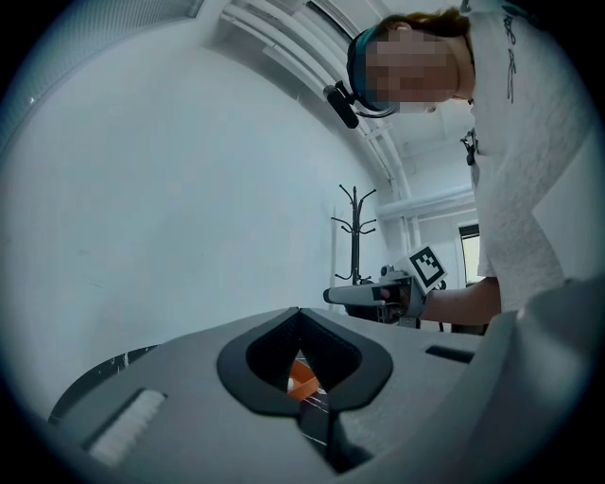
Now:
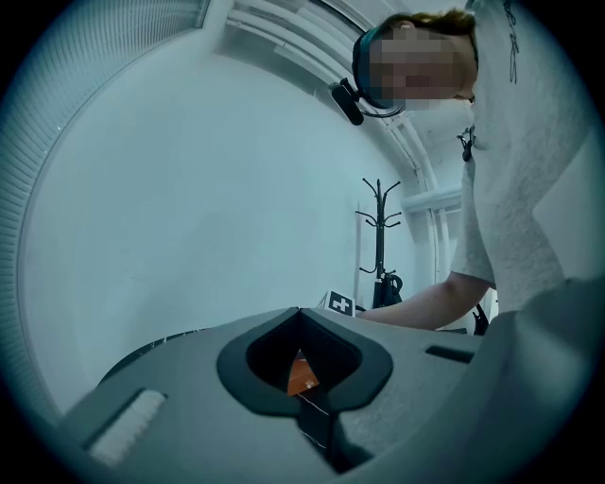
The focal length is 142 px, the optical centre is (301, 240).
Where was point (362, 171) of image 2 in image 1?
[339, 178]
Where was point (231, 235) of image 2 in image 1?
[197, 239]
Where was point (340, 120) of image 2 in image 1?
[321, 127]
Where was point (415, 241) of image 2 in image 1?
[388, 248]
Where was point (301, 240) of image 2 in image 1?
[274, 246]
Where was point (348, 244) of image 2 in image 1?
[323, 250]
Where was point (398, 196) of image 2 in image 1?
[373, 203]
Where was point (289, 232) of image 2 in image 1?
[262, 236]
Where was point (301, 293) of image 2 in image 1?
[274, 302]
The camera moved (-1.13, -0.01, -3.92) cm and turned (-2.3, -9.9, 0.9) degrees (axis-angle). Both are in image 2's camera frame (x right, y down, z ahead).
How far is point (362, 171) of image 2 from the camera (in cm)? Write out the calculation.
Same point in image 1: (339, 178)
Lens distortion: too large to triangulate
Estimated depth ≈ 125.5 cm
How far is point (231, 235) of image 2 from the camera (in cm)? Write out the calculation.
Same point in image 1: (197, 239)
Lens distortion: too large to triangulate
Estimated depth ≈ 60.0 cm
